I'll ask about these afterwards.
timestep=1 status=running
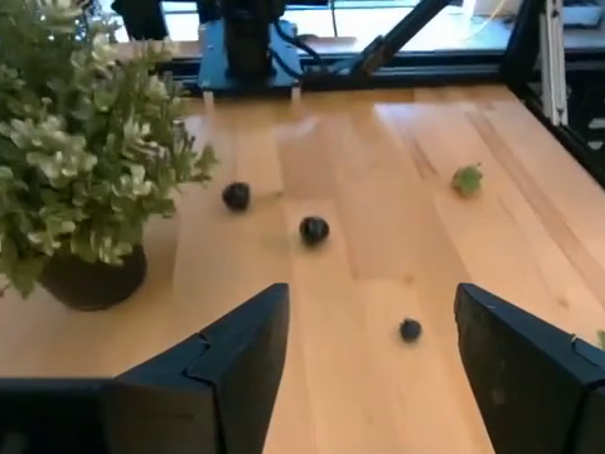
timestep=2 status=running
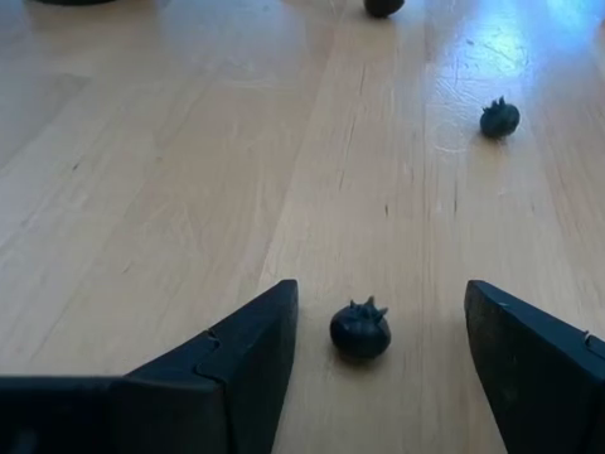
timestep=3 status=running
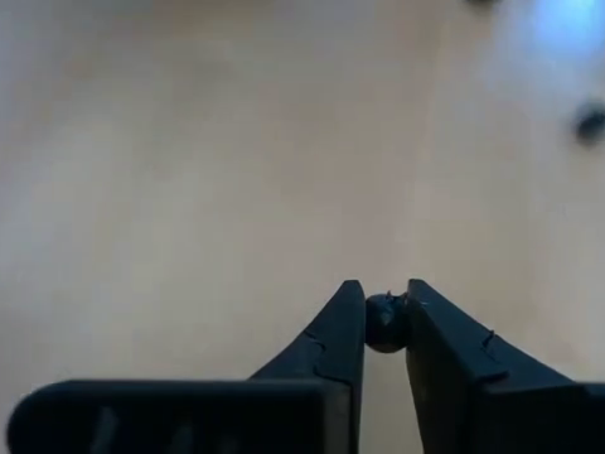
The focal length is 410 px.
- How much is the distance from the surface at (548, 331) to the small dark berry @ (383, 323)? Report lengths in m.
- 0.079 m
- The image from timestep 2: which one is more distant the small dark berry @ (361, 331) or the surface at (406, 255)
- the surface at (406, 255)
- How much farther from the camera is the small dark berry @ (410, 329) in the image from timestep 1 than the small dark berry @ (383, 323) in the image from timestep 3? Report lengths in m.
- 0.191 m
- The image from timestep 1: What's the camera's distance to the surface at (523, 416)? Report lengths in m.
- 0.069 m
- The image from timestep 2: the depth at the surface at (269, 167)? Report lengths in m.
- 0.146 m
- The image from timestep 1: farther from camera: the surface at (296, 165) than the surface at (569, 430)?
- yes
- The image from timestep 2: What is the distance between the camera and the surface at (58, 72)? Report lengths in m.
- 0.177 m
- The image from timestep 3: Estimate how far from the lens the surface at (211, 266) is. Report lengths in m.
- 0.143 m
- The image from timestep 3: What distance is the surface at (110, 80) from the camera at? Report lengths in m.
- 0.196 m
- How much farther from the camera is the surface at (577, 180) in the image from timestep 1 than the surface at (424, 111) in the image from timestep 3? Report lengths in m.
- 0.213 m
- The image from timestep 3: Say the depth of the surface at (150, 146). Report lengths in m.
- 0.173 m
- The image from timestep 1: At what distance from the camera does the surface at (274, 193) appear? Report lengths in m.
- 0.394 m
